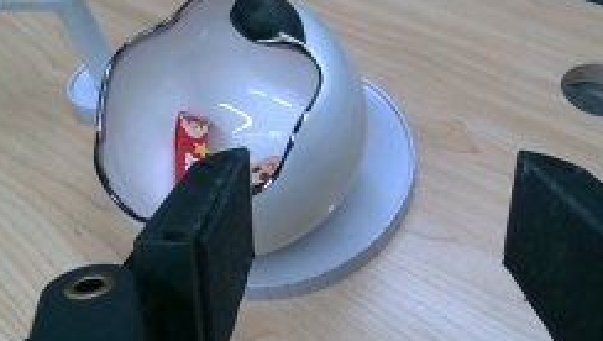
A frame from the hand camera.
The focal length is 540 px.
How far are the spot at (23, 114) and the spot at (470, 105) from each other (centimetres)?
31.4 centimetres
Is the spot at (391, 201) nearer than 70 centimetres to the camera or not? True or false?
True
Can you tell how far the spot at (23, 114) is from the camera (centimetres)?
39.9 centimetres
What's the z-distance of the spot at (30, 92) from the camera (centimetres)?
41.3 centimetres
Quick one: depth of the spot at (470, 105) (centimetres)?
34.2 centimetres
the depth at the spot at (144, 201) (centimetres)?
26.2 centimetres
What's the distance from my viewpoint to the spot at (142, 189) (centimetres)?
27.3 centimetres
In this picture, how far from the camera is the spot at (532, 324) (centimetres)?
25.2 centimetres
